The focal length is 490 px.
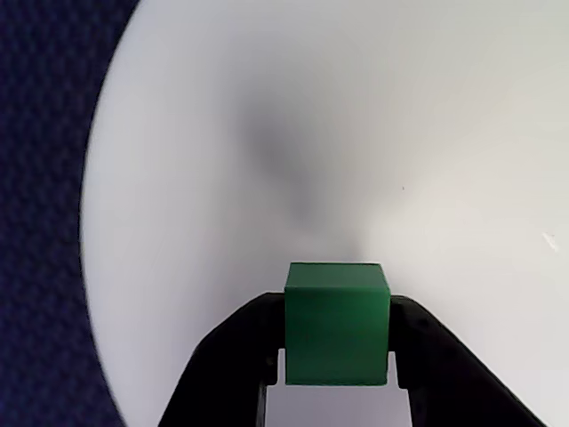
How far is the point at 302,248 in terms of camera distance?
133 mm

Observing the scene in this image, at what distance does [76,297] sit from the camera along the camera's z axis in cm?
14.4

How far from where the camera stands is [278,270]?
0.135 m

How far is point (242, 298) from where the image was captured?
137 millimetres

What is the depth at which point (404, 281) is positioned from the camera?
4.95 inches

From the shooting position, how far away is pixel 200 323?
13.9cm

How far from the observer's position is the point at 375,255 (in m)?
0.127
